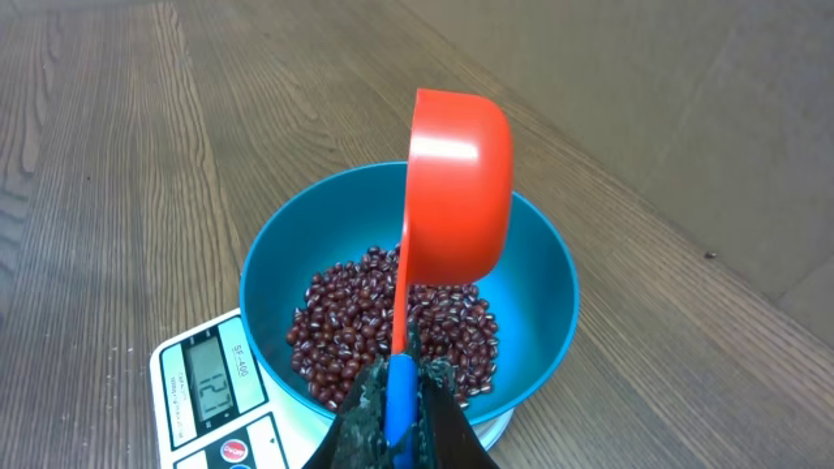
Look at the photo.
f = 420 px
With the gripper at the image centre, which of its sides is less likely to bump the scale @ (232, 424), left or right? Answer: right
If this photo were placed immediately to the left of another photo, would the scale @ (232, 424) be closer to the join than to this photo's outer edge? Answer: no
To spot the display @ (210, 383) near the end of an edge-to-edge sweep of the photo, should the sweep begin at the left or right edge? Answer: right
